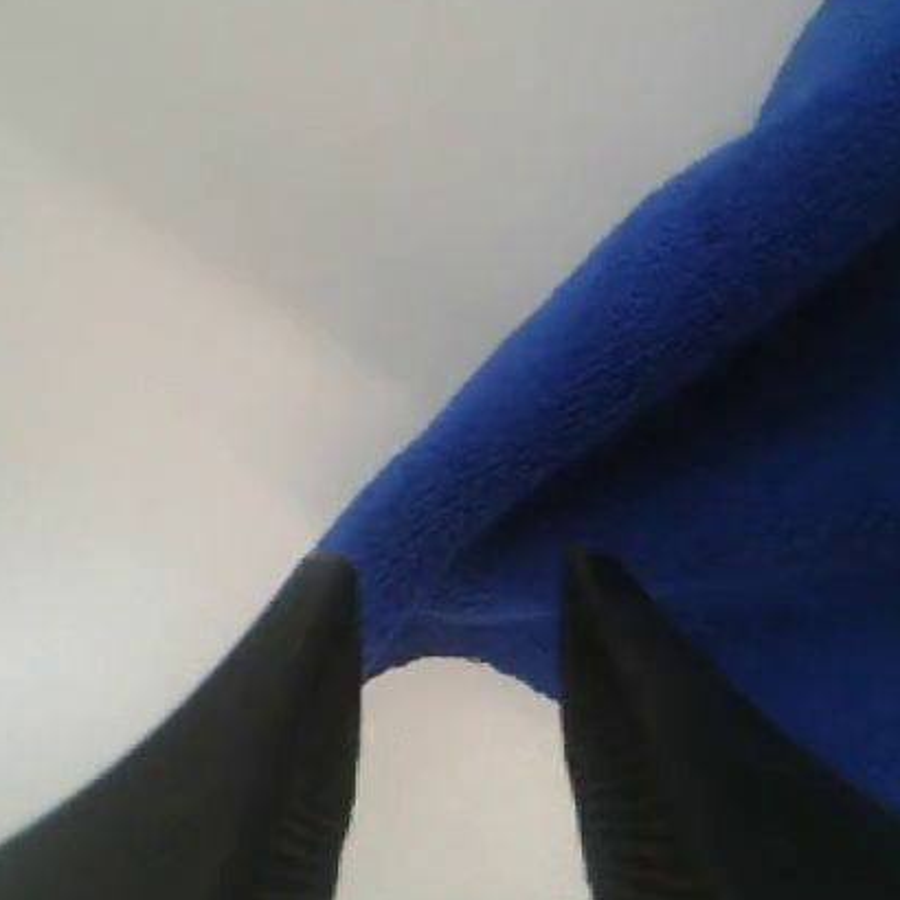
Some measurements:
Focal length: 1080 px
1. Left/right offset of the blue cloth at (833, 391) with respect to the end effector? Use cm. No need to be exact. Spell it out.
right: five centimetres
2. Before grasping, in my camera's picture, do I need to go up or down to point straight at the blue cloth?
up
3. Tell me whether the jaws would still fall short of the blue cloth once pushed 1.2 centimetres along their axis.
yes
